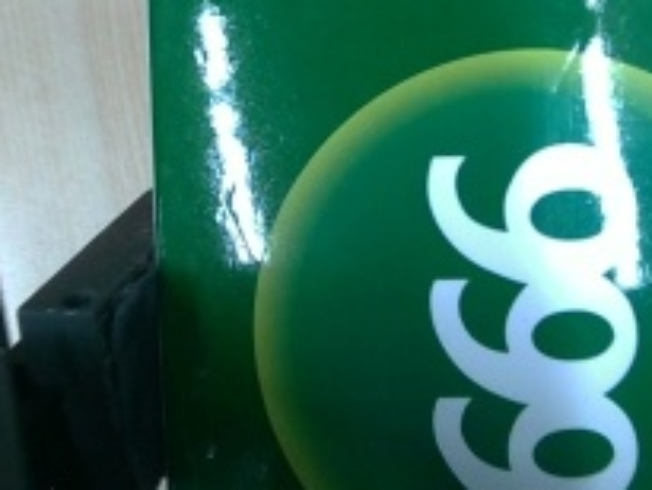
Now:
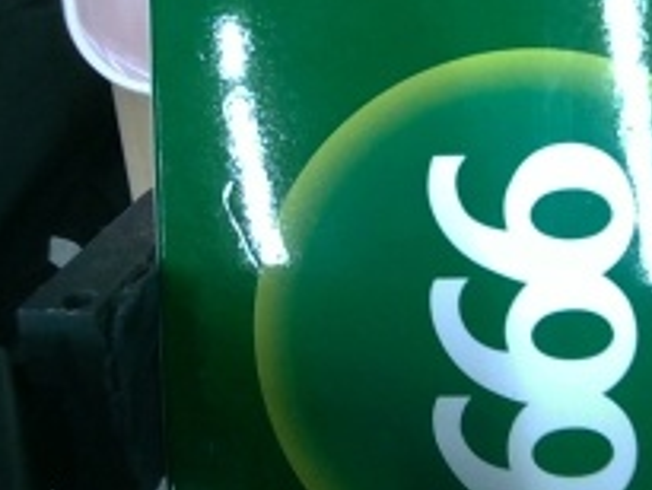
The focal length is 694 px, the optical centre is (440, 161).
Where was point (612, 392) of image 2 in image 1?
moved
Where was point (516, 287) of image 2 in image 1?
moved
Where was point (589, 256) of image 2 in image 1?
moved
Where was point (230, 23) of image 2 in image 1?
moved
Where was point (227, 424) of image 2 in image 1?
moved
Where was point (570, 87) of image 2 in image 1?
moved
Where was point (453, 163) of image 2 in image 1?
moved
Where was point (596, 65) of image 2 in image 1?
moved
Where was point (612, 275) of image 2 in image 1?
moved
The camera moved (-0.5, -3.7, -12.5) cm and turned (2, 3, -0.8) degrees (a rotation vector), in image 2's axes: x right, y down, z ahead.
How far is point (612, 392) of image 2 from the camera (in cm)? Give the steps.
In image 1: it moved, so can't triangulate
Depth by eye ≈ 7.0 cm
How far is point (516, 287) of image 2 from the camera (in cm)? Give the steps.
In image 1: it moved, so can't triangulate
Depth by eye ≈ 7.0 cm
